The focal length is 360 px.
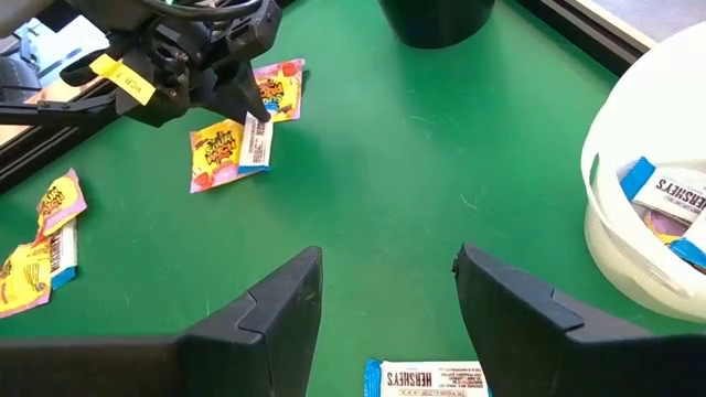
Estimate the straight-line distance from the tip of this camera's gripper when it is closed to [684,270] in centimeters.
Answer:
11.8

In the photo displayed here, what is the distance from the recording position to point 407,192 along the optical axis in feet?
1.023

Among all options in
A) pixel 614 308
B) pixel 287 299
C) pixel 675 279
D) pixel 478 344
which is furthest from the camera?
pixel 614 308

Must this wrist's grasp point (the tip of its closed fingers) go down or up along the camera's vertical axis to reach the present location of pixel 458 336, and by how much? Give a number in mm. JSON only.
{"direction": "down", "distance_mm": 79}

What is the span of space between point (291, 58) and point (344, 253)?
0.841ft

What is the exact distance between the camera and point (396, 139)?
0.337 m

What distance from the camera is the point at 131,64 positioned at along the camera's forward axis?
0.257m

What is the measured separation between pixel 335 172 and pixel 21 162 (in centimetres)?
46.8

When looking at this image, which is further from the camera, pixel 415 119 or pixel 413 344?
pixel 415 119

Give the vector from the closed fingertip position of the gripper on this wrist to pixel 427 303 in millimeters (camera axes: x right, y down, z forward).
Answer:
(42, 60, 160)

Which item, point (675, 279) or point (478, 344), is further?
point (675, 279)

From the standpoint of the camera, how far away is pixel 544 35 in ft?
1.091

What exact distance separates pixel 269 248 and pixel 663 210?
302 mm

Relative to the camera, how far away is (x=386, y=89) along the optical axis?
365mm

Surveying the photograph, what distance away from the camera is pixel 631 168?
251 millimetres

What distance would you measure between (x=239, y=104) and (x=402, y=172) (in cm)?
17.7

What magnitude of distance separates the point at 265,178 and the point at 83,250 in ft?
0.785

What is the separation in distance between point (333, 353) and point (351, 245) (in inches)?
3.41

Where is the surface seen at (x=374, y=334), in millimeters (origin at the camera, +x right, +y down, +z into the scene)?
(13, 103, 271)

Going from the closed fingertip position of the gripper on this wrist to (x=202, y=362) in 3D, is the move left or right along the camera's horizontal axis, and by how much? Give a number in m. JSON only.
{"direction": "left", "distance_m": 0.027}

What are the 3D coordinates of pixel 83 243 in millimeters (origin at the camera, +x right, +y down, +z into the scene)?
(-320, 51, 413)

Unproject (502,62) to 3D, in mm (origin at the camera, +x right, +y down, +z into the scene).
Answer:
(136, -129, 335)

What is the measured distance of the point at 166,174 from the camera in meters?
0.416

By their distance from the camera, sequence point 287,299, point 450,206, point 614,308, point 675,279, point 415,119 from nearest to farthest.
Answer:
point 287,299, point 675,279, point 614,308, point 450,206, point 415,119

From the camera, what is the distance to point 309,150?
0.364 m

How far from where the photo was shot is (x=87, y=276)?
38.9 centimetres

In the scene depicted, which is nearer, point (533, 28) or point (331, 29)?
point (533, 28)
